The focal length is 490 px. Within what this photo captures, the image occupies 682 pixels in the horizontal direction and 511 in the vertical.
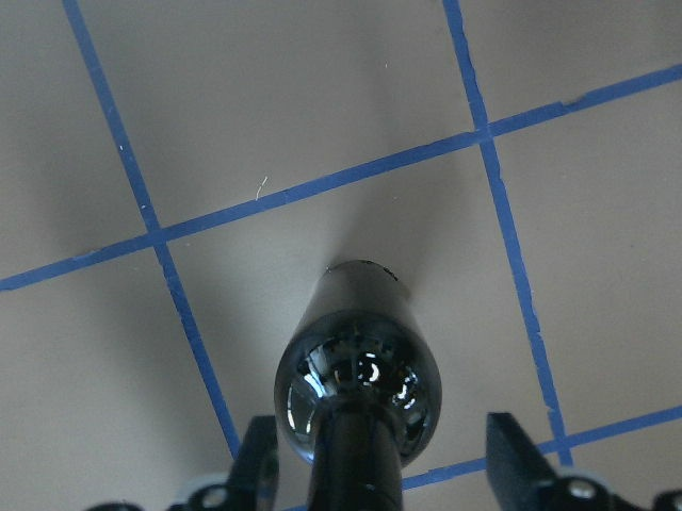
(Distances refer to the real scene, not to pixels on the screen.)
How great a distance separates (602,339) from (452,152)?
175 mm

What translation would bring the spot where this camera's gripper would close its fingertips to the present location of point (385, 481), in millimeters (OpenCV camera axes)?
(0, 4, -22)

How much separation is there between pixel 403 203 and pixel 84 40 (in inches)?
9.62

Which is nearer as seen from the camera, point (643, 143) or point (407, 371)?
point (407, 371)

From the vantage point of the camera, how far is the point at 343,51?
1.078 ft

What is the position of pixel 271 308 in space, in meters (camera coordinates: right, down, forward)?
(-0.056, 0.041, 0.362)

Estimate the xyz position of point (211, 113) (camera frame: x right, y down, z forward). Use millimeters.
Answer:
(-94, -96, 339)

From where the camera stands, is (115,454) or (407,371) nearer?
(407,371)

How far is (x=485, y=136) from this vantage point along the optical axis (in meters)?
0.335

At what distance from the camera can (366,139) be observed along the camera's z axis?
0.338 meters

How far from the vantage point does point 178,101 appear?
13.33 inches

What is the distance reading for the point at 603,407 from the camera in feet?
1.202

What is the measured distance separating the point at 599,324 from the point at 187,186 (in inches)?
12.26

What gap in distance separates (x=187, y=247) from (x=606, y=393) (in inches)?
12.87

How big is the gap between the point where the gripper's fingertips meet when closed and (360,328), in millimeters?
52

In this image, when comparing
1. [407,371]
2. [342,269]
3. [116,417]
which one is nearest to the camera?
[407,371]

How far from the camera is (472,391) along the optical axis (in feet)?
1.206

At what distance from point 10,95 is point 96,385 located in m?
0.220

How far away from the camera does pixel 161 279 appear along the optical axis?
0.362 metres

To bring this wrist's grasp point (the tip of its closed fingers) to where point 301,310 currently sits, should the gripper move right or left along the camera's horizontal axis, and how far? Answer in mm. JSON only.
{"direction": "left", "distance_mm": 45}

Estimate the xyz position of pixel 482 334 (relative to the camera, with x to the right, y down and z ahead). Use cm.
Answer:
(9.8, 6.1, 36.0)

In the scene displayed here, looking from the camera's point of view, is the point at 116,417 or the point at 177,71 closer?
the point at 177,71

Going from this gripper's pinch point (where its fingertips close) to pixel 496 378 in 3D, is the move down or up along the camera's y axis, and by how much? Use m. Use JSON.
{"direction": "down", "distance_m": 0.034}

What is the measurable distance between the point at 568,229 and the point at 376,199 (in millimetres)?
136

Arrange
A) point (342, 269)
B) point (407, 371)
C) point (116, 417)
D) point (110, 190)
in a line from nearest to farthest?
point (407, 371)
point (342, 269)
point (110, 190)
point (116, 417)

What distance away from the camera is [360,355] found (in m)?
0.196

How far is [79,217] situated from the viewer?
35.6 centimetres
